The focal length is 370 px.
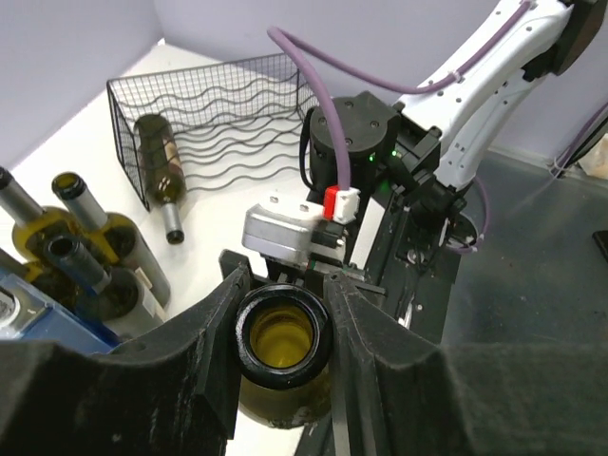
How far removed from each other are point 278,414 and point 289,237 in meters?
0.113

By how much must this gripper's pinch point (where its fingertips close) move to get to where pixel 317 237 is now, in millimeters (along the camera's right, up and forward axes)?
(13, 16, 77)

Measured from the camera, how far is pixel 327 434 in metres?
0.523

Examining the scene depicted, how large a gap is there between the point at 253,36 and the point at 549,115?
0.685m

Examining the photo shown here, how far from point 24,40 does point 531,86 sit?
2.743 ft

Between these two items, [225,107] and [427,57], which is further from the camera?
[225,107]

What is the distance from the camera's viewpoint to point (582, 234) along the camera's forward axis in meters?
0.739

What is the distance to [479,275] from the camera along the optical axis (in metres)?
0.674

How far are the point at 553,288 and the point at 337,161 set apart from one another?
0.621 metres

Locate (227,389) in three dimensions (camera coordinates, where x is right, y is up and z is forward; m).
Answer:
(-0.022, -0.043, 0.103)

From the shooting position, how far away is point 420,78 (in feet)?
2.674

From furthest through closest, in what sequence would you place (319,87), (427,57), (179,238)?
(427,57), (179,238), (319,87)

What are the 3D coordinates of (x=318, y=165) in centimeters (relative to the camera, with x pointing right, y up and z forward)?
(0.9, 5.1, 28.8)

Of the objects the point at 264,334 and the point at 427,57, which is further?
the point at 427,57

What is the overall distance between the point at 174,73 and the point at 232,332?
967 millimetres

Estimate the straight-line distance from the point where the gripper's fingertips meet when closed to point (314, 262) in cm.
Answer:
10.7

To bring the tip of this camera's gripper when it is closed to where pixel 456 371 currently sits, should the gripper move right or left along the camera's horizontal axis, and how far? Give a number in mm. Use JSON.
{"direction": "right", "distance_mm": 22}

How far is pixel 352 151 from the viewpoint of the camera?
26.4 centimetres

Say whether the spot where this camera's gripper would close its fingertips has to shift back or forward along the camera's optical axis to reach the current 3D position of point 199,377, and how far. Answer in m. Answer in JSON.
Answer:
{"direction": "back", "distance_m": 0.074}

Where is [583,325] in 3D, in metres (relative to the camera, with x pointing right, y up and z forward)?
(0.479, -0.160, 0.635)

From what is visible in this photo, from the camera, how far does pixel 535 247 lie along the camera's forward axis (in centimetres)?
71.5

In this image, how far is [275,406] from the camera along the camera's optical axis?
12.3cm

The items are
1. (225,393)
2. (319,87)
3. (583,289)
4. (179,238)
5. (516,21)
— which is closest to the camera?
(225,393)

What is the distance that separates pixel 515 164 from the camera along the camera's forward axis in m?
0.832

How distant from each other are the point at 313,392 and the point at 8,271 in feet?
1.241

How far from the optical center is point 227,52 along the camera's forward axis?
0.953 metres

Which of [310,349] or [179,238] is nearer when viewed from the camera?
[310,349]
